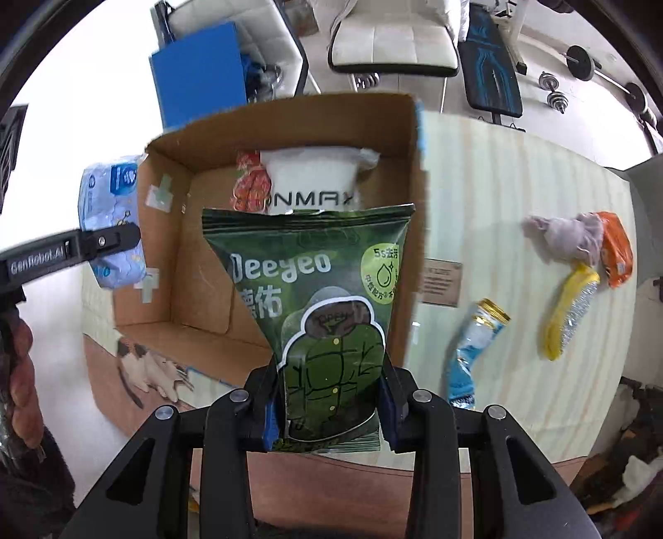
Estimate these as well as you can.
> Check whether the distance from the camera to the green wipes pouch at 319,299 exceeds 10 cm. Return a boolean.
false
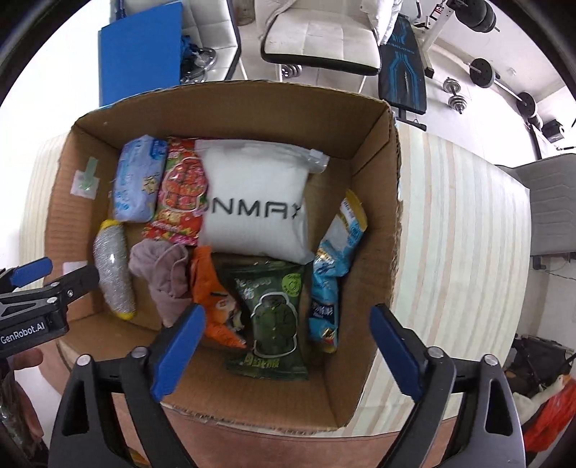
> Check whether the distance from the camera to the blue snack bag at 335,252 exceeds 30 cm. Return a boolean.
false
